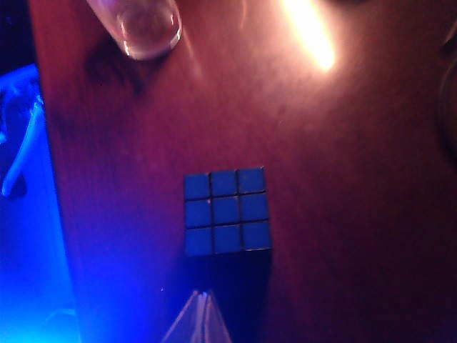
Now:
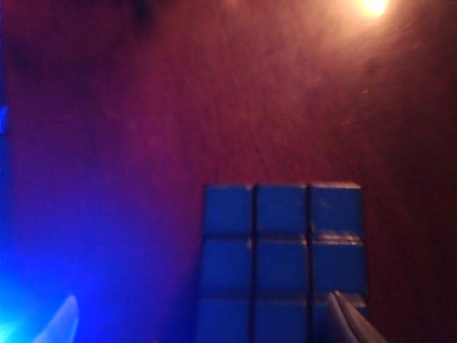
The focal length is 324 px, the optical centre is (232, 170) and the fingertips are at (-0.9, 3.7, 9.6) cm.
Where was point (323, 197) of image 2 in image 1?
[244, 174]
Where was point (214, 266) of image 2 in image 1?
[191, 214]
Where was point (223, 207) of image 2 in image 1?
[194, 185]
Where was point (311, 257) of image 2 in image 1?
[240, 203]
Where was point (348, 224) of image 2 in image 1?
[256, 185]
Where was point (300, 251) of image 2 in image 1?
[234, 201]
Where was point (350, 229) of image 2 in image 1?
[258, 187]
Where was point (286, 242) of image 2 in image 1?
[227, 197]
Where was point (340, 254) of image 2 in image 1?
[254, 199]
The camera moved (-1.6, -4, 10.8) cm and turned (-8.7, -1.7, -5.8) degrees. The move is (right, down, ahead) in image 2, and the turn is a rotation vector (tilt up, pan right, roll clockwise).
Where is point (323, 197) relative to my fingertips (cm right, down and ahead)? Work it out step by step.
Match in image 1: (244, 174)
Lens distortion: small
Corrected for the turn = (244, 174) rotated by (8.7, 1.7, 5.8) degrees = (256, 126)
Parallax in y = 126 - 197 = -71 px
Pixels from centre = 126 - 170 = -44 px
Depth = (focal length × move down - pixels from centre × move ahead) / parallax = (324 × (-4) - (-44) × 10.8) / (-71) = (-1296 - (-475.2)) / (-71) = -820.8 / (-71) = 11.6 cm
Right of the camera = (x - centre x) × depth / focal length = (323 - 232) × 11.6 / 324 = 3.3 cm
Down from the camera = (y - centre y) × depth / focal length = (197 - 170) × 11.6 / 324 = 1.0 cm
Offset = (right, down, depth) - fingertips = (3.3, 1.0, 11.6) - (-0.9, 3.7, 9.6) = (4.2, -2.7, 2.0) cm
Would the fingertips close on that exact spot? no
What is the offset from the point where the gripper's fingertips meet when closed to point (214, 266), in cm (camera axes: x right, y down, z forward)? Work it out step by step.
Match in image 1: (191, 214)
Lens distortion: small
Corrected for the turn = (191, 214) rotated by (8.7, 1.7, 5.8) degrees = (199, 161)
Parallax in y = 161 - 266 = -105 px
Pixels from centre = 161 - 170 = -9 px
Depth = (focal length × move down - pixels from centre × move ahead) / parallax = (324 × (-4) - (-9) × 10.8) / (-105) = (-1296 - (-97.2)) / (-105) = -1198.8 / (-105) = 11.4 cm
Right of the camera = (x - centre x) × depth / focal length = (214 - 232) × 11.4 / 324 = -0.6 cm
Down from the camera = (y - centre y) × depth / focal length = (266 - 170) × 11.4 / 324 = 3.4 cm
Offset = (right, down, depth) - fingertips = (-0.6, 3.4, 11.4) - (-0.9, 3.7, 9.6) = (0.3, -0.3, 1.8) cm
Would the fingertips close on that exact spot? no
